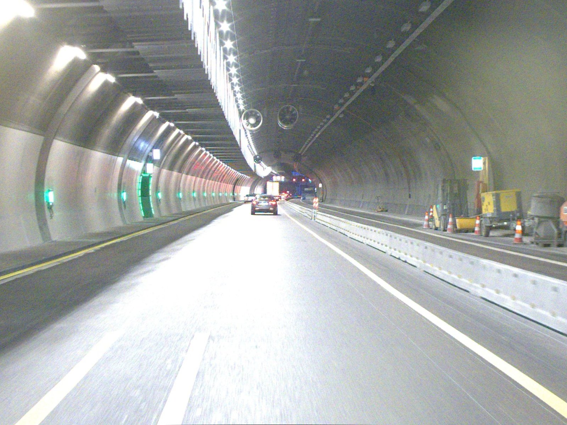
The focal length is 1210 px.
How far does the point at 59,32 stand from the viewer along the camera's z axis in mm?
26983

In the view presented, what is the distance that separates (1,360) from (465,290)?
32.1 feet

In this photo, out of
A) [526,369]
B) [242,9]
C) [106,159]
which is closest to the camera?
[526,369]

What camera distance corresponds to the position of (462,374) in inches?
406

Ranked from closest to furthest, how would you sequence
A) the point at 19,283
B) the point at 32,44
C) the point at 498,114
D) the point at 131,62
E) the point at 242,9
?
the point at 19,283, the point at 32,44, the point at 131,62, the point at 242,9, the point at 498,114

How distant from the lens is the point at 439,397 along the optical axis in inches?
357

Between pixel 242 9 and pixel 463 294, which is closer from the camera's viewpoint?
pixel 463 294

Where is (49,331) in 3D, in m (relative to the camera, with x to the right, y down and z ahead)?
(-2.52, 1.27, 13.04)

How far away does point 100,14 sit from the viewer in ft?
94.0

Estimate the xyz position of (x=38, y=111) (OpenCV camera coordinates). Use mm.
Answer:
(-6190, -2522, 30509)

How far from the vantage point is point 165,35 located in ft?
94.3

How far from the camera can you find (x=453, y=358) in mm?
11231

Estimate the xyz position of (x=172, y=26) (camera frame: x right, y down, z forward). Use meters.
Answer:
(-2.49, -4.17, 27.26)

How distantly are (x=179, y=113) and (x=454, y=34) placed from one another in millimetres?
17730

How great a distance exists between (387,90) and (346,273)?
4555cm

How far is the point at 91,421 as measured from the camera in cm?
802

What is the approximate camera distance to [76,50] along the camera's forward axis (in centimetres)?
2972

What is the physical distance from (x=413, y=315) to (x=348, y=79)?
179 feet

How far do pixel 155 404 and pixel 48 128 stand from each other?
24.9 m

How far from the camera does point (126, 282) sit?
19.8 m

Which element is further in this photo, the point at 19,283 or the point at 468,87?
the point at 468,87

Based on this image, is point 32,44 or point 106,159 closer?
point 32,44

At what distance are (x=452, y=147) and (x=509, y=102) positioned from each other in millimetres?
19160
